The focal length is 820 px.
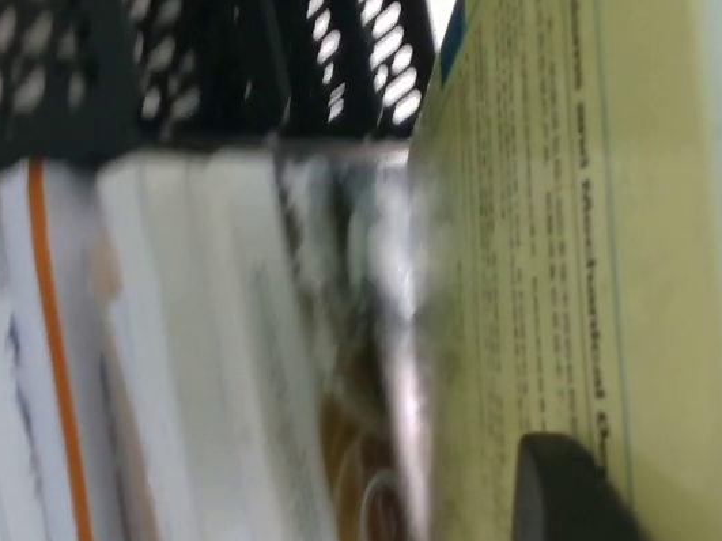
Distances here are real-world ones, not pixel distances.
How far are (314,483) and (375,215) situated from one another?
0.483 feet

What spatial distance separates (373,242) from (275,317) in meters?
0.09

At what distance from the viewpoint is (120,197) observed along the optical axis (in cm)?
28.1

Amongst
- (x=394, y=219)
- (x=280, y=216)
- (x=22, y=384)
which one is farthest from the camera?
(x=394, y=219)

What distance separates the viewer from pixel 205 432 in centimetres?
29.4

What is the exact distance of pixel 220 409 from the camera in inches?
11.89

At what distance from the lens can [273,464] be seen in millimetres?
320

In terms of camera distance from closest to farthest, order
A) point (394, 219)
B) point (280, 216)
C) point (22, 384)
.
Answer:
point (22, 384) → point (280, 216) → point (394, 219)

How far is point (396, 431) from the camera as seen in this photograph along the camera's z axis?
0.40 meters

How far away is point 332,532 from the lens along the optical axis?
0.34 metres

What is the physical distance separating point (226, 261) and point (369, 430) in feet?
0.37

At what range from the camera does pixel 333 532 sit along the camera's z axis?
0.34m

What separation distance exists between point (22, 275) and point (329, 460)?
146 millimetres

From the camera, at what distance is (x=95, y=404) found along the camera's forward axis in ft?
0.96

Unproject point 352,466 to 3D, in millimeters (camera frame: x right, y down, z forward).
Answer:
(-4, 87, 362)

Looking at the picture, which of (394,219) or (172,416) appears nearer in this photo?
(172,416)

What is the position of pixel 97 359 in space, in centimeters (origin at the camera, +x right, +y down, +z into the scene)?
(-9.5, 3.2, 29.4)

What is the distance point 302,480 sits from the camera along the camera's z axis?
0.33m

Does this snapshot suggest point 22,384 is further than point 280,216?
No

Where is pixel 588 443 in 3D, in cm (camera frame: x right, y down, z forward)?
(3.0, 2.3, 11.2)

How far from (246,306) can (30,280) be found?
0.268ft
